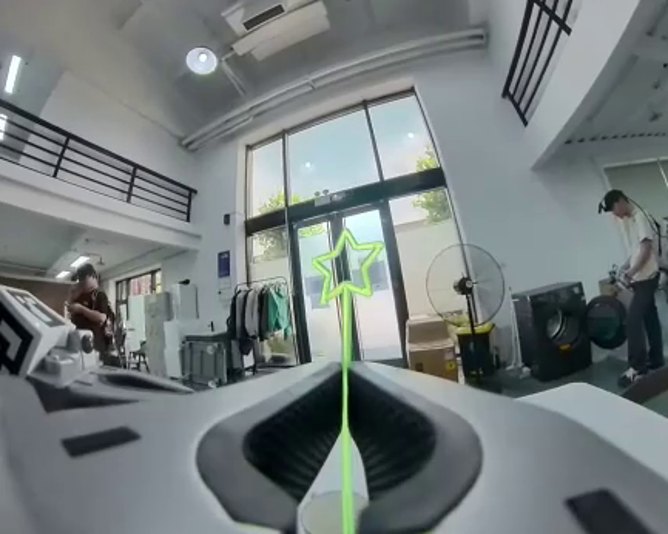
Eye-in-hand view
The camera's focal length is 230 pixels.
Input: Which one's nearer, the spot at pixel (276, 253) or the spot at pixel (554, 227)? Reply in plain English.
Output: The closer one is the spot at pixel (554, 227).
Input: What is the distance between the camera and the spot at pixel (244, 42)? Reply in plain English.
Output: That's 2.76m.
Input: what is distance between the spot at pixel (246, 307) and the spot at pixel (528, 155)
Reply in plain English.
Output: My estimate is 4.69m.
Input: I want to know how far the spot at pixel (284, 304) is from the camera. Reply in plain English.
Output: It's about 3.41m away.
Input: Identify the one closer to the camera: the spot at pixel (246, 307) or the spot at pixel (411, 327). Reply in plain English.
Output: That's the spot at pixel (411, 327).
Input: What's the depth of the spot at pixel (528, 155) in this frame? Reply in plain English.
Output: It's 2.41m away.
Input: Could you work out the distance between the spot at pixel (411, 327) and the spot at pixel (244, 42)? Reply in plain English.
Output: Straight line: 5.10m.
Input: Can you estimate how far the spot at pixel (284, 304) is from the spot at pixel (554, 227)? Reply in plain English.
Output: Just about 3.94m.
